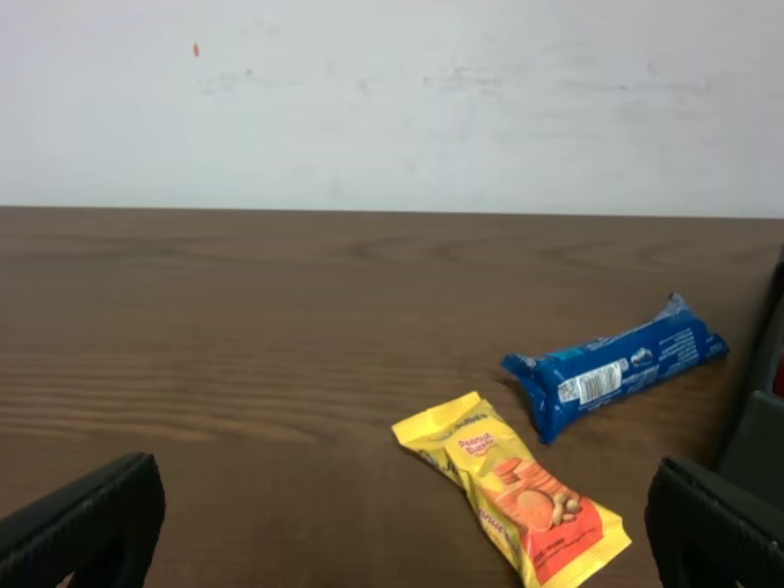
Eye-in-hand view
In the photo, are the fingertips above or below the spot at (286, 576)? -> above
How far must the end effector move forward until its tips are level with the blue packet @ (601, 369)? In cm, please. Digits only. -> 19.6
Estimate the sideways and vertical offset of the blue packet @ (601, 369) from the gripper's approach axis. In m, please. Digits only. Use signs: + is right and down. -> 0.121, 0.108
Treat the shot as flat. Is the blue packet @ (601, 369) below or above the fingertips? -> above
